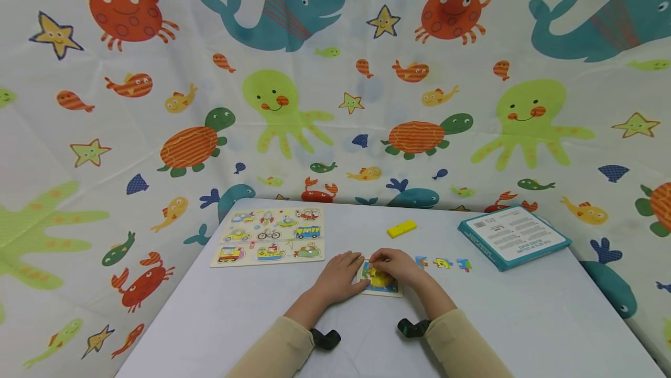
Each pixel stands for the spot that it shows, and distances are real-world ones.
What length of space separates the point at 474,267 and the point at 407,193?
1.025 ft

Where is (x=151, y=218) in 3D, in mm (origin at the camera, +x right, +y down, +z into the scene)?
(-465, 77, 601)

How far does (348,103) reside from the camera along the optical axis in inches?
24.67

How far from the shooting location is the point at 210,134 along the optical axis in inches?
26.03

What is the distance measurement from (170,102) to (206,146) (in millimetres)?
147

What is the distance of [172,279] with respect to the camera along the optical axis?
0.704 metres

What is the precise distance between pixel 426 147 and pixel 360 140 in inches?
7.47

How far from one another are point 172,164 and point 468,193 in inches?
33.55

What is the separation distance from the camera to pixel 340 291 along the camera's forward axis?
1.788 feet

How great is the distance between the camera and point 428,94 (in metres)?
0.597

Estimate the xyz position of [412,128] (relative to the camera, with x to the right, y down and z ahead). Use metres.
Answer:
(0.192, -0.183, 0.664)

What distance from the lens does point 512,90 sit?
567 mm

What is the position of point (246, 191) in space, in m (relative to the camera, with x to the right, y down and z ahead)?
(-0.329, 0.005, 0.847)

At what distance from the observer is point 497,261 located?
62.6 cm

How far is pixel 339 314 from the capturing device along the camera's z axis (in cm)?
53.9

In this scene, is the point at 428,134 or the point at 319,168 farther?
the point at 319,168

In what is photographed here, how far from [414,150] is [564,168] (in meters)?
0.382

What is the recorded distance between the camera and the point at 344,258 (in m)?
0.619

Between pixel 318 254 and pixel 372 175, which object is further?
pixel 372 175

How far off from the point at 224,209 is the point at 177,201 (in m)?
0.167
